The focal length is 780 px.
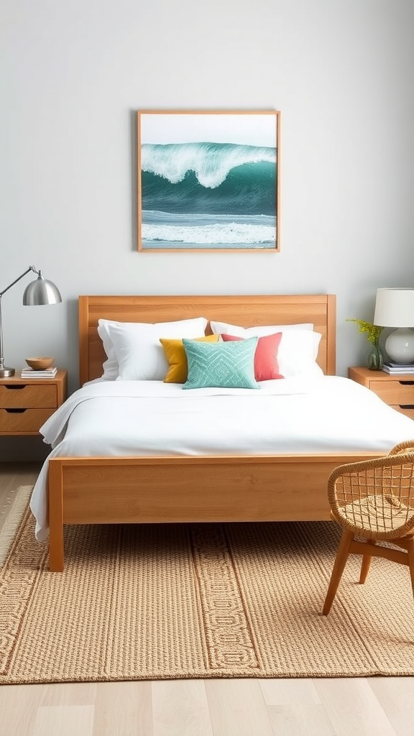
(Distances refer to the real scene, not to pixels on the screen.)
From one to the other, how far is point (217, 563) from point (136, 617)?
57cm

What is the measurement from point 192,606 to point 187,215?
2.61m

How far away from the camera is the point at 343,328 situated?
15.7ft

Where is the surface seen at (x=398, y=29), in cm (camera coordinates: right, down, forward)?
(112, -197, 456)

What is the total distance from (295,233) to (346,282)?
430 millimetres

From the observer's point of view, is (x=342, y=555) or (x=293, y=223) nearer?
(x=342, y=555)

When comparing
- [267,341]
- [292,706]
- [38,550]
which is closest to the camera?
[292,706]

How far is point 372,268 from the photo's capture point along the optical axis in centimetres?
475

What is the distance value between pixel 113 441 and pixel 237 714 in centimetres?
122

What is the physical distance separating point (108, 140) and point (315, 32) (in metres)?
1.35

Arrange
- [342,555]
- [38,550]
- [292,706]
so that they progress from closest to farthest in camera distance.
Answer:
[292,706] → [342,555] → [38,550]

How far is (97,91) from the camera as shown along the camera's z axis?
4523 mm

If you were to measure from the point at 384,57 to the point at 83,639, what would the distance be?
370 centimetres

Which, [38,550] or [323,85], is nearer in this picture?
[38,550]

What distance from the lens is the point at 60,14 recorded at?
445 cm

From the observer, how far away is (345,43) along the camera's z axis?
4.56 m

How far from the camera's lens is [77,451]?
9.84ft

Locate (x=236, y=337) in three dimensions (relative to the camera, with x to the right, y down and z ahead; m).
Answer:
(0.16, -0.17, 4.29)

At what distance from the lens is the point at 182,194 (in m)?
4.61

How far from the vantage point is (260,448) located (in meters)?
3.04

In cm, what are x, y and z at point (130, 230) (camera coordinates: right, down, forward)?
(-45, -81, 463)

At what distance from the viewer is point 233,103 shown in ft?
15.0
